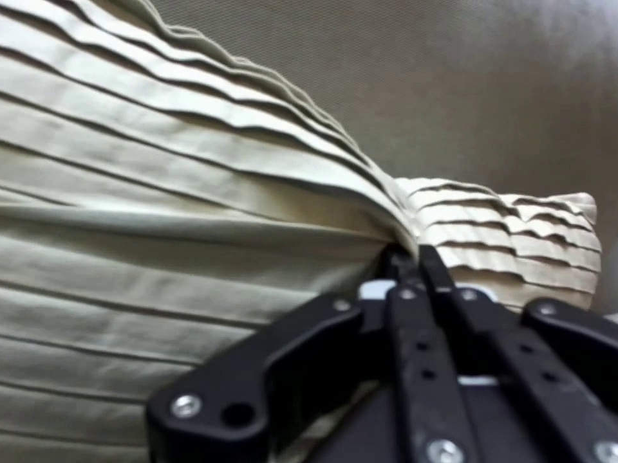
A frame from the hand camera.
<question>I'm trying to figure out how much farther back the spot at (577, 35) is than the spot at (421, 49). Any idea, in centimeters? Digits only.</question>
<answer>6.1</answer>
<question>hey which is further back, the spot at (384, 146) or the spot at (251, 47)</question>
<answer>spot at (384, 146)</answer>
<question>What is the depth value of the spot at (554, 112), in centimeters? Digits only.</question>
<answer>39.5</answer>
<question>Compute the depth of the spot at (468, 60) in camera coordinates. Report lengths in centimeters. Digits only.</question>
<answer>34.1</answer>
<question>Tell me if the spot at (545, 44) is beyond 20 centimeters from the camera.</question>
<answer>Yes.</answer>
